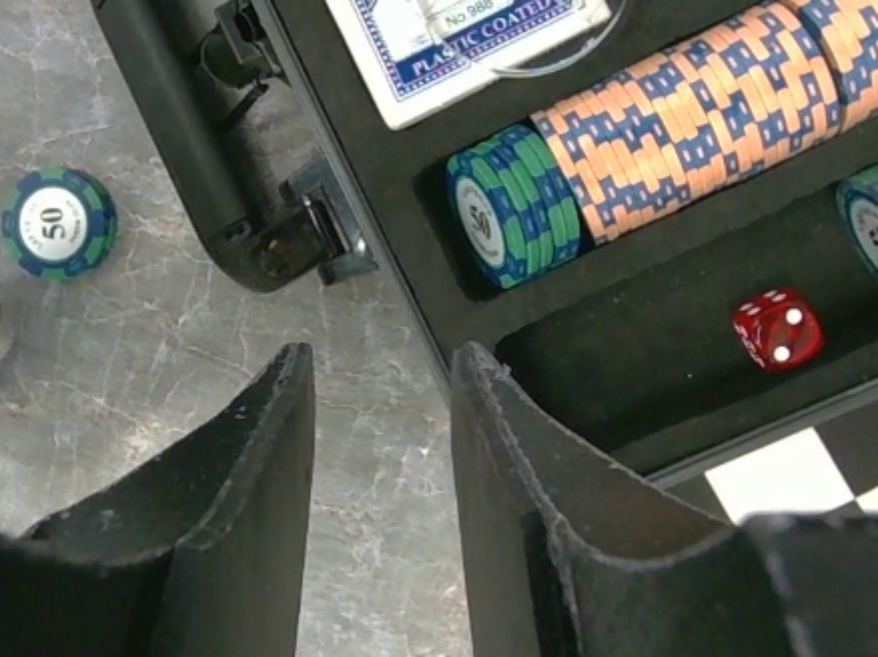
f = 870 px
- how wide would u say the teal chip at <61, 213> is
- About 0.043 meters
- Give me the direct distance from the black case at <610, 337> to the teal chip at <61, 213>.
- About 0.194 meters
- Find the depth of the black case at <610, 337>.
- About 0.257 meters
